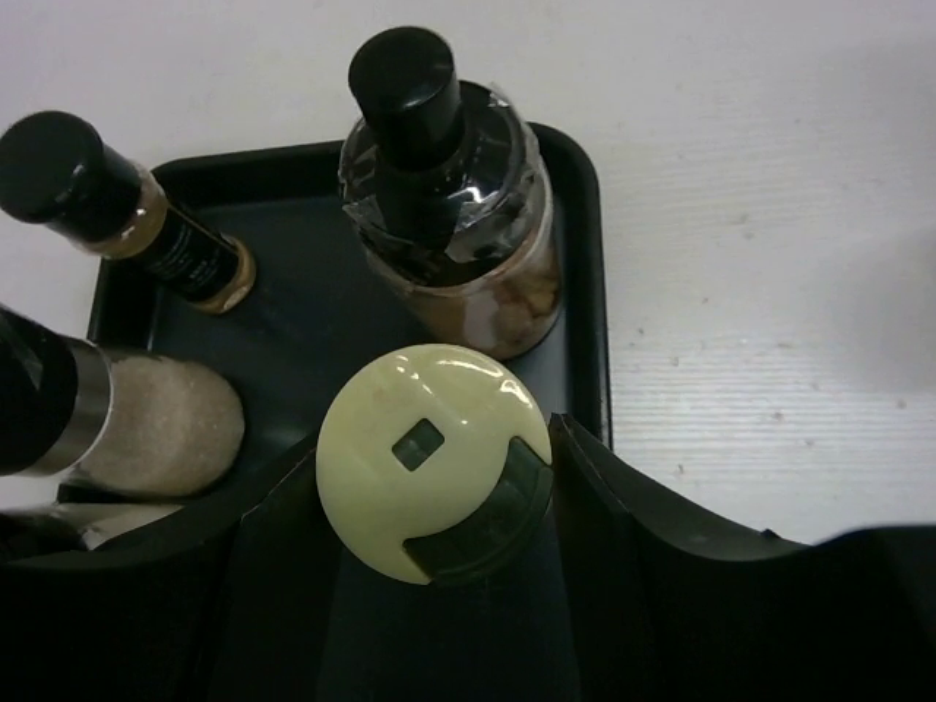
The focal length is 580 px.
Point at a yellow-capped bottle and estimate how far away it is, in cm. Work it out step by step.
Pixel: (424, 454)
Endpoints: (434, 344), (434, 582)
Size in pixels = 582 - 344 = 238 px
Physical size ≈ 4.7 cm
Distance = focal length * physical size / size in pixels = 580 * 4.7 / 238 = 11.5 cm
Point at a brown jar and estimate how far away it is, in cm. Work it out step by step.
Pixel: (439, 190)
Endpoints: (358, 238), (539, 150)
Size in pixels = sqrt((539 - 358)^2 + (238 - 150)^2) = 201 px
Physical size ≈ 5.6 cm
Distance = focal length * physical size / size in pixels = 580 * 5.6 / 201 = 16.2 cm
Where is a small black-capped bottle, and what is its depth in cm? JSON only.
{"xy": [130, 205], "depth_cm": 21.2}
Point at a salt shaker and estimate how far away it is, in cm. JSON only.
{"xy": [148, 424], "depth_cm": 21.6}
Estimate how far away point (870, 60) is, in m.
0.260
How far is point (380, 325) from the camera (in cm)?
27.0
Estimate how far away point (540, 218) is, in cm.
17.3
